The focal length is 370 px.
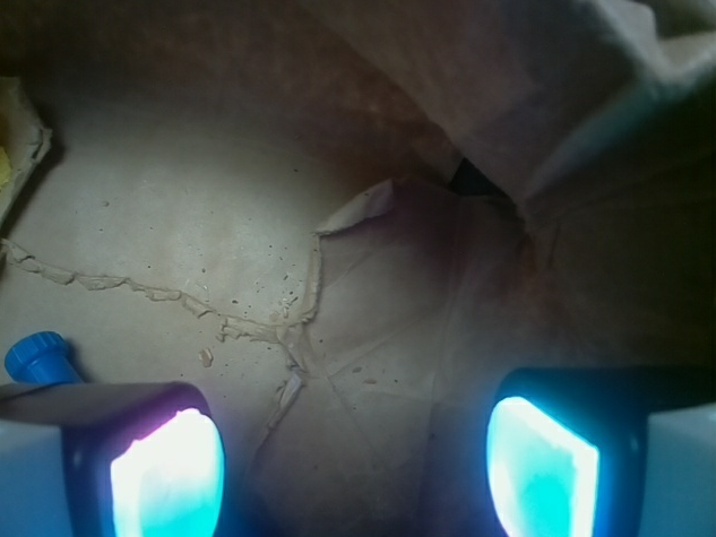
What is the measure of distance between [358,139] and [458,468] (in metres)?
0.116

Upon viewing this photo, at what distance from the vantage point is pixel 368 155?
0.422ft

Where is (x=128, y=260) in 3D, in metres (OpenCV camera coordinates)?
(-0.074, -0.003, 0.115)

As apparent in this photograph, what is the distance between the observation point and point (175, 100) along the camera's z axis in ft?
0.385

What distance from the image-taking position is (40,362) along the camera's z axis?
9.4cm

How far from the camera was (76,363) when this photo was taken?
10.7 centimetres

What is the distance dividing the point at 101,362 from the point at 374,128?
4.54 inches

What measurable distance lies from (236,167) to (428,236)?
0.224 ft

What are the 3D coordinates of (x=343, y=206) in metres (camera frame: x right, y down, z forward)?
(-0.005, -0.021, 0.126)

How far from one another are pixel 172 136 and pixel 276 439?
104 millimetres

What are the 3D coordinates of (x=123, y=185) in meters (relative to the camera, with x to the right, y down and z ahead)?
(-0.076, -0.027, 0.115)

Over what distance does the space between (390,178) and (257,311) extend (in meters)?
0.064

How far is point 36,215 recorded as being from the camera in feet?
0.357

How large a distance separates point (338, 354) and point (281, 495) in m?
0.048

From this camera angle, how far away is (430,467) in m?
0.123

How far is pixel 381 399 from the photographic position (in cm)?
12.3

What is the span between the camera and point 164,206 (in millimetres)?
117

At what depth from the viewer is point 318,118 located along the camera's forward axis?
0.123 metres
